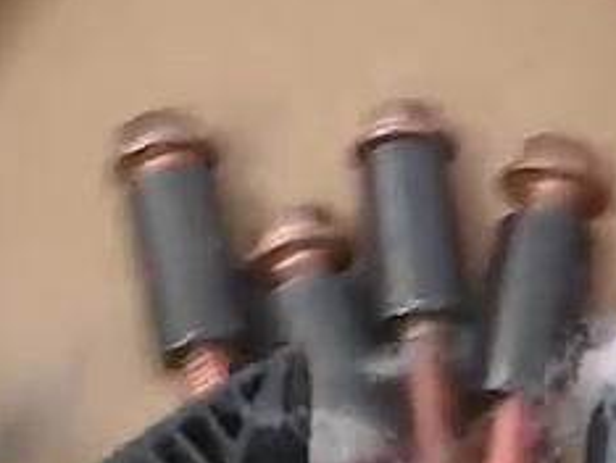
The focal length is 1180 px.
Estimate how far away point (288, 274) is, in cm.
20.0
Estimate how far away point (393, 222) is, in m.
0.205
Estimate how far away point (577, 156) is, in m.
0.212
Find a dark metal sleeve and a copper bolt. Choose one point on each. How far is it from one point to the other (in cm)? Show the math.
Dark metal sleeve: pixel (196, 295), depth ≈ 19.7 cm
Copper bolt: pixel (430, 335), depth ≈ 19.8 cm
Difference in the image plane ≈ 4.0 cm
Depth difference = 19.8 - 19.7 = 0.1 cm
Distance = √(difference in the image plane² + depth difference²) = √(4.0² + 0.1²) = 4.0 cm
